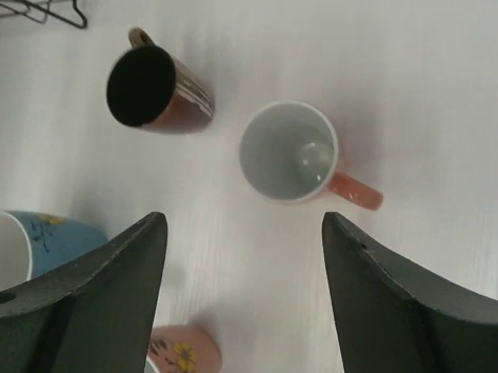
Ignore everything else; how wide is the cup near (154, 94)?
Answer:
86 mm
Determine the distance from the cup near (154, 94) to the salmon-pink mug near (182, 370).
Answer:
225 mm
